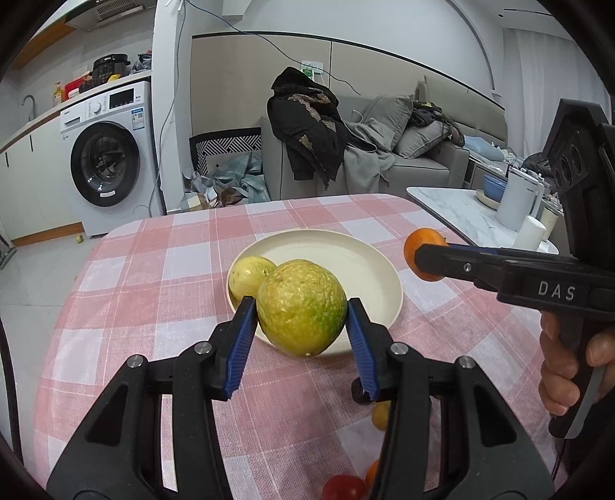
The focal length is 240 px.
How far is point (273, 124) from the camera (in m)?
1.019
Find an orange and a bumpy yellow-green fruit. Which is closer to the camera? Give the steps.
Orange: at (421, 237), depth ≈ 15.4 cm
Bumpy yellow-green fruit: at (302, 304), depth ≈ 9.8 cm
Depths: 9.8 < 15.4
Closer: bumpy yellow-green fruit
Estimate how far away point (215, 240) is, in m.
0.355
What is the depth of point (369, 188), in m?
1.196
